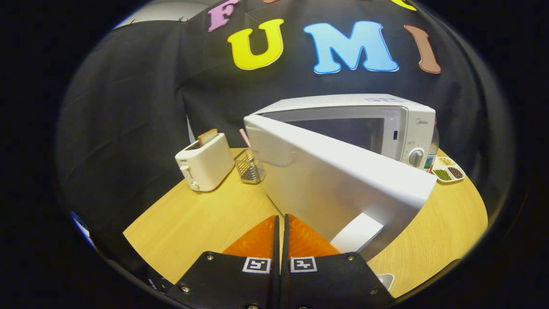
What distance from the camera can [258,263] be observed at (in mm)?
64

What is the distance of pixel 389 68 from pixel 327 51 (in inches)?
10.45

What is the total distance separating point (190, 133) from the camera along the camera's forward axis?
98.3 cm

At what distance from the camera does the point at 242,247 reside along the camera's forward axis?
0.287 feet

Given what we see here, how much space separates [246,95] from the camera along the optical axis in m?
0.726

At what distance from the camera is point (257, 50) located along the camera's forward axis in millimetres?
587

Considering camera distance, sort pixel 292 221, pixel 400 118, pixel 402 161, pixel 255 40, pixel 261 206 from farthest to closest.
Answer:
pixel 255 40 > pixel 261 206 > pixel 402 161 > pixel 400 118 > pixel 292 221

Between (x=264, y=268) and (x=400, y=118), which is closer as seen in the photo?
(x=264, y=268)

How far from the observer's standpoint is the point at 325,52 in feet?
1.575

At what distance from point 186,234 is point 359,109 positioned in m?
0.533

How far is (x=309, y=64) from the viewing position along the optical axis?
543mm

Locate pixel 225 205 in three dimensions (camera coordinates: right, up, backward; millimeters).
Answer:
(-147, -172, -427)

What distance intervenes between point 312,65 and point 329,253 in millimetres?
691

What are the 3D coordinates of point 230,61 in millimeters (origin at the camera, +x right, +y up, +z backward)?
(-240, 554, -658)

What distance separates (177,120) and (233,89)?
1.489ft

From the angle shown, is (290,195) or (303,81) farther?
(303,81)

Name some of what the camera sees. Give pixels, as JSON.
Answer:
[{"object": "microwave", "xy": [357, 119]}]

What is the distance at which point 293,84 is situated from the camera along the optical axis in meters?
0.619
